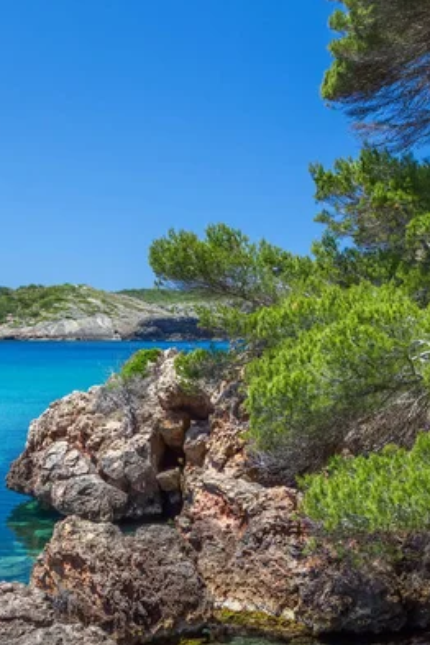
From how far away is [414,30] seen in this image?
451 inches

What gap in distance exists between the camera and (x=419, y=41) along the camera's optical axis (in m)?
11.6

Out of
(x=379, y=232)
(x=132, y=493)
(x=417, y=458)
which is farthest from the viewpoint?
(x=132, y=493)

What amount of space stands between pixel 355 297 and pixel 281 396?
7.20 ft

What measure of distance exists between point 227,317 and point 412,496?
6.93m

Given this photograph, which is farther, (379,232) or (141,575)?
(379,232)

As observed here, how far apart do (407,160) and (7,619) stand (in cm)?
894

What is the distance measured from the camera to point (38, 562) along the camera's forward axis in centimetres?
1196

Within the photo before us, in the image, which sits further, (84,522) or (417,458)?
(84,522)

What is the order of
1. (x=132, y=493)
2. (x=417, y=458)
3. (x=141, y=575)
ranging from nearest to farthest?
(x=417, y=458) < (x=141, y=575) < (x=132, y=493)

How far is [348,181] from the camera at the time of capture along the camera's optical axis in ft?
42.7

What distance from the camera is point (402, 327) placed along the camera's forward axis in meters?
8.27

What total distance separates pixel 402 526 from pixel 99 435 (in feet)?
42.9

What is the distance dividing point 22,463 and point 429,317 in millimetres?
15304

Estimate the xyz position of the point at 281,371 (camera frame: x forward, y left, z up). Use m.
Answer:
(8.93, -0.74, -0.55)

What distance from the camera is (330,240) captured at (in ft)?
44.7

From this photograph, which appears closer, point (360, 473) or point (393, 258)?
point (360, 473)

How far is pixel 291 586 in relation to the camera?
1103 cm

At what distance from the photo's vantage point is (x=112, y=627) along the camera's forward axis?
33.2 feet

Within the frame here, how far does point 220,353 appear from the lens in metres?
16.1

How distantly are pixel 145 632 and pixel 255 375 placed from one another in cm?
363

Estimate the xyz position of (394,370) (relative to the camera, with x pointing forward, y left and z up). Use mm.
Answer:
(8158, -1812, -485)

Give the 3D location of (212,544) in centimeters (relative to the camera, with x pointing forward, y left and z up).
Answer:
(1214, 4, -340)
